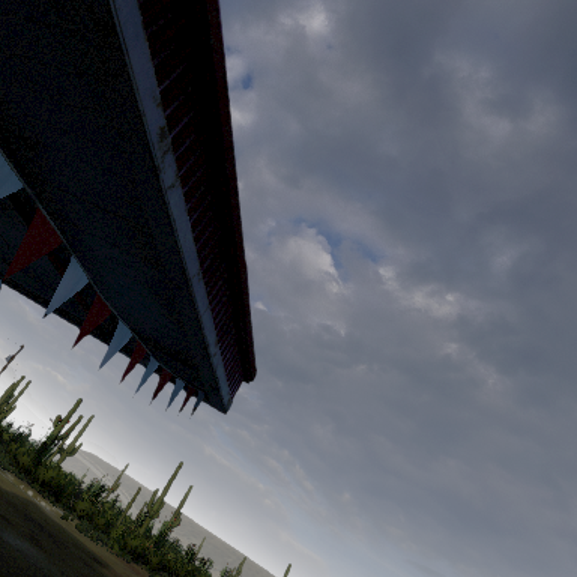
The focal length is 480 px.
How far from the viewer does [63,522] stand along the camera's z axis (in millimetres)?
27281

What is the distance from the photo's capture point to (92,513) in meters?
38.1

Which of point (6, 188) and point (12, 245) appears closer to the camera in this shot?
point (6, 188)

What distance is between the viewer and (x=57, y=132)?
372cm

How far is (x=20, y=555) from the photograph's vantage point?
12.1m

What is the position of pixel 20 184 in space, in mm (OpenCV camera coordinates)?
(-1384, -535, 2238)

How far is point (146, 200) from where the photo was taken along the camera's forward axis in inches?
130

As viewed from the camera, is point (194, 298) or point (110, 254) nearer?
point (194, 298)

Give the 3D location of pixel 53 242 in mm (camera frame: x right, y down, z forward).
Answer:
(-1385, -269, 2614)

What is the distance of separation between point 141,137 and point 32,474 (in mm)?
38330

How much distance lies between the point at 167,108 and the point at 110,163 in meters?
1.17

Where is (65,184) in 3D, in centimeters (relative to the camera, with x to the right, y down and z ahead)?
(-225, -105, 443)

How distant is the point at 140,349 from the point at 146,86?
254 centimetres

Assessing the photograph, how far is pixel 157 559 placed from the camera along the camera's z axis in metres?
37.0

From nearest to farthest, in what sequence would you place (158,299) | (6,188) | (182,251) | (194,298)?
(6,188) < (182,251) < (194,298) < (158,299)

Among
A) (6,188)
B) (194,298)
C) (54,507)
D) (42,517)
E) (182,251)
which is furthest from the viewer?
(54,507)

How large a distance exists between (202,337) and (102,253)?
1.61 meters

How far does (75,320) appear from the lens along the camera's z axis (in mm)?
7714

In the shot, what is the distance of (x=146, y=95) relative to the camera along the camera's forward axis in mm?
2532

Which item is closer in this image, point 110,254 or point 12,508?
point 110,254

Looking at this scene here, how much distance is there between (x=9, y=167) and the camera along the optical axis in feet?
7.03

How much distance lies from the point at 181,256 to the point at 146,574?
3625cm

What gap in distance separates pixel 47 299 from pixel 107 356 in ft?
16.2
